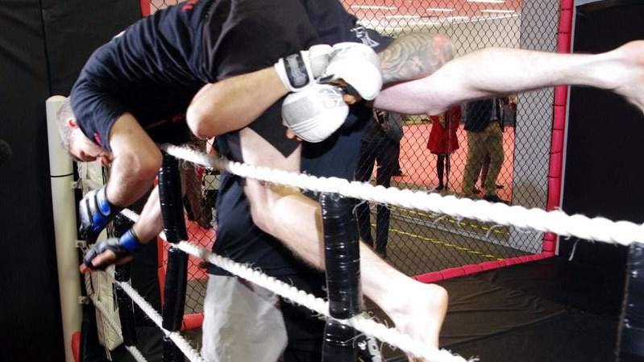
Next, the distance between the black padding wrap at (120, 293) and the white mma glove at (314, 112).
It's about 177.5 centimetres.

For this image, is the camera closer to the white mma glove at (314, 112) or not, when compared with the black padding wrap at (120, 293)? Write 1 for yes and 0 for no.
1

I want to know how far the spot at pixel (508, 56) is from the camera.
It's 264.0 centimetres away.

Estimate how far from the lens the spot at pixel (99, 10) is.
The camera is 435.3 centimetres from the spot at pixel (99, 10).

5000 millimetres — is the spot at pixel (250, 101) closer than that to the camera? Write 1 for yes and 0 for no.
1

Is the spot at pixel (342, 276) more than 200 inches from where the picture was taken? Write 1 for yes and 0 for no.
0

